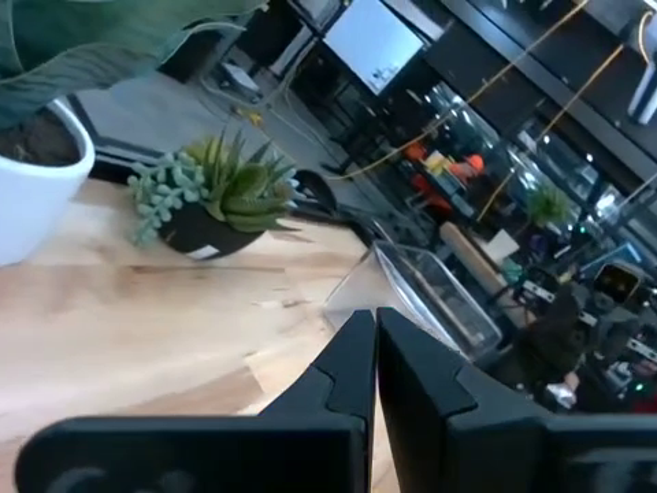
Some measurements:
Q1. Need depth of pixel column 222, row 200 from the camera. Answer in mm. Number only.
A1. 338

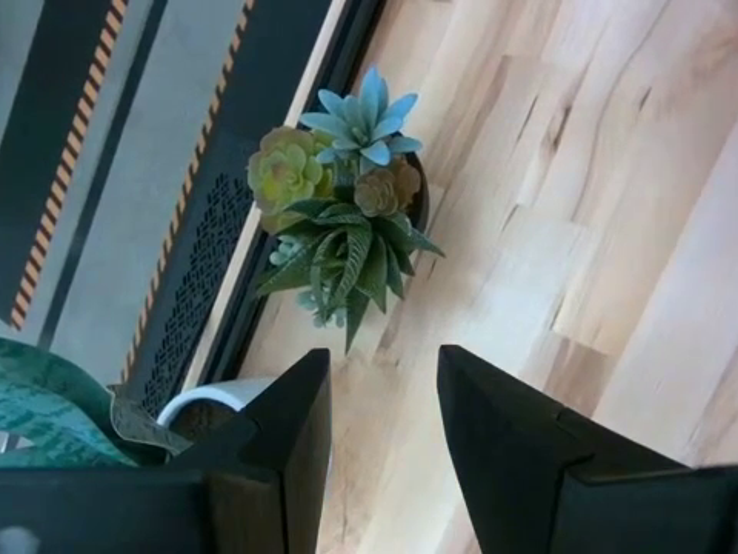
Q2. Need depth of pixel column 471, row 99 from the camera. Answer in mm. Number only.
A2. 325

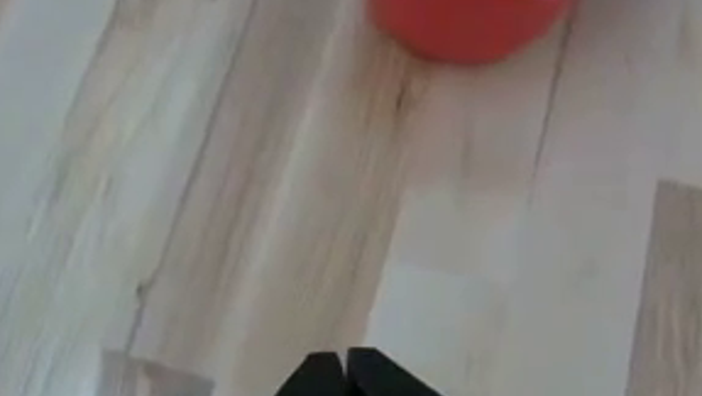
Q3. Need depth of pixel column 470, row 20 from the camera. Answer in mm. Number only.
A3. 287

